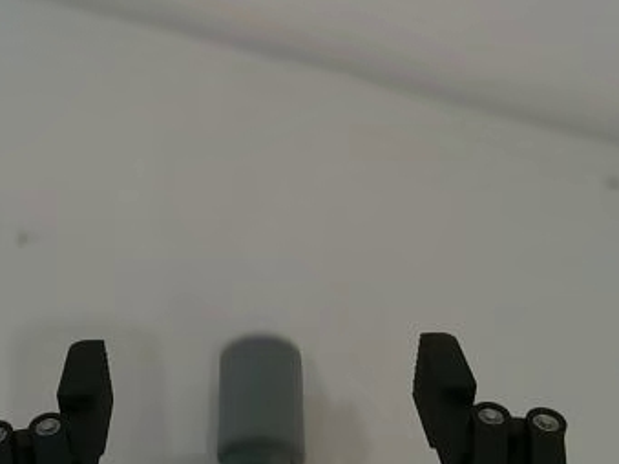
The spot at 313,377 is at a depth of 25.7cm.
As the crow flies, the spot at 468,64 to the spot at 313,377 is 18.1cm.
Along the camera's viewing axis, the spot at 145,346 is 25.4cm out.
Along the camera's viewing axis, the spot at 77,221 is 28.6cm out.
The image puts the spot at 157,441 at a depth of 23.1cm.
